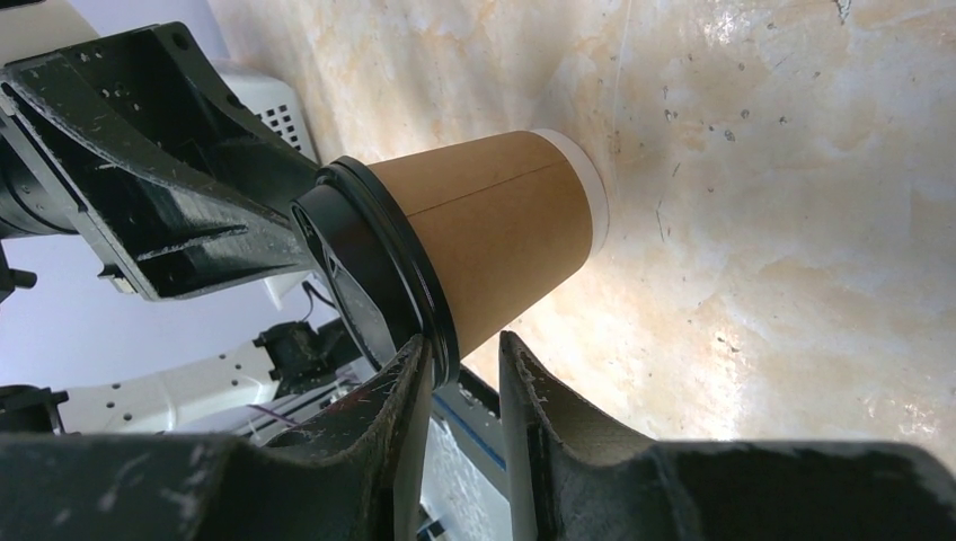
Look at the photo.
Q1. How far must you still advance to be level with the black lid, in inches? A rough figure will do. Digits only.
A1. 1

